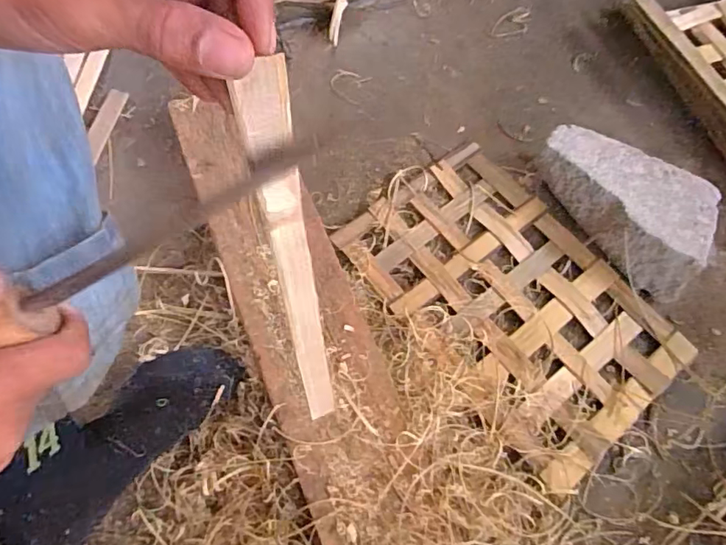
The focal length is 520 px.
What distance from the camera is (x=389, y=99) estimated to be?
2.224ft

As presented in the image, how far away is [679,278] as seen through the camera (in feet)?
1.800

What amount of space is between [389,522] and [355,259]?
26.5 cm

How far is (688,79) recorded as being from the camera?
0.650 metres

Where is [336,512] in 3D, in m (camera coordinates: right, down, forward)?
(-0.022, 0.204, 0.441)

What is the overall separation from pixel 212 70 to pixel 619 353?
51.4 centimetres

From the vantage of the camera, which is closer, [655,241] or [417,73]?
[655,241]

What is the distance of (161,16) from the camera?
171 millimetres

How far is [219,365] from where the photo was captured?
0.509 metres

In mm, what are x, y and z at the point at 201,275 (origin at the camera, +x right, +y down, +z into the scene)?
(-178, 3, 574)

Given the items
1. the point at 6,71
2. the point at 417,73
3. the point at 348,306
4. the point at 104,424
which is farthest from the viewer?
the point at 417,73

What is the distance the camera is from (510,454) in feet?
1.625

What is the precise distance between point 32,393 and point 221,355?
0.319m

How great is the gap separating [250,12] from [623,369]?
0.513 meters

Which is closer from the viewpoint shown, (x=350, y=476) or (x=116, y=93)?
(x=350, y=476)

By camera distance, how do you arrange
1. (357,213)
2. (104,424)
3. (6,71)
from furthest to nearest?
(357,213)
(104,424)
(6,71)

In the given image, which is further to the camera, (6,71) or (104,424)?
(104,424)

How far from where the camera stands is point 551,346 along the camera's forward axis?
0.549 metres

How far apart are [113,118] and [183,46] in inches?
21.68

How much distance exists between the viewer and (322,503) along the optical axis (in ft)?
1.455

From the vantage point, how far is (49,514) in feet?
1.351

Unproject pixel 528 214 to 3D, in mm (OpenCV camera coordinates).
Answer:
(195, -68, 613)

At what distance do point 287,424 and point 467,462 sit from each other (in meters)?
0.165
